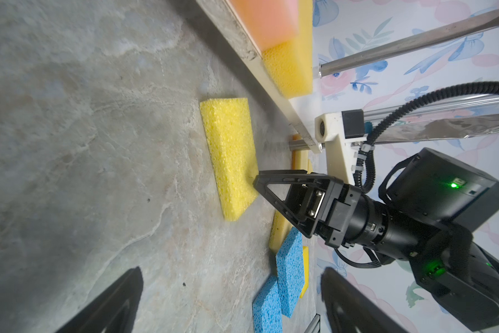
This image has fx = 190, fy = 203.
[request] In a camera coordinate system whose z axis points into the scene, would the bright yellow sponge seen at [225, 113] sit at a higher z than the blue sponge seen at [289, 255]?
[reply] No
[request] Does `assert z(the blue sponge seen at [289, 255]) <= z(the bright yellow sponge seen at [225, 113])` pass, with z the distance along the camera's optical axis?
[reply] No
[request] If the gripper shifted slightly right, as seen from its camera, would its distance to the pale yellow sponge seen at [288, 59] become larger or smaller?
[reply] Smaller
